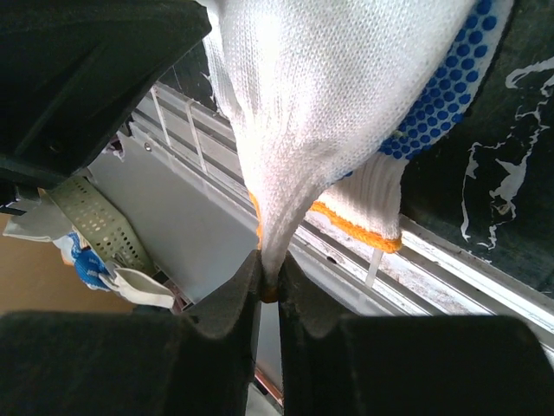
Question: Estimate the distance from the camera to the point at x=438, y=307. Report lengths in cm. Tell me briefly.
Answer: Roughly 17.3cm.

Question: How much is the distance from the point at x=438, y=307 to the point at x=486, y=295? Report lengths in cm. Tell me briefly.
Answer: Estimated: 3.0cm.

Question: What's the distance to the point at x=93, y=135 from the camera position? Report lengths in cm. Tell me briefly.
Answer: Maybe 12.8cm.

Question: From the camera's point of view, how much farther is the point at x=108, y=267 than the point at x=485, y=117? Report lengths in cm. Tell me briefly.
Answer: Close to 57.0cm.

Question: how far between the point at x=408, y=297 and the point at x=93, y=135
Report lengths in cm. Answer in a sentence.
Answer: I get 17.2cm.

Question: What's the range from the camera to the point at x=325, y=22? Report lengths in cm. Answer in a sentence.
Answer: I'd estimate 10.1cm.

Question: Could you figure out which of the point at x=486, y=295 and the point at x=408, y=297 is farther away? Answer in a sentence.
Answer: That's the point at x=408, y=297.

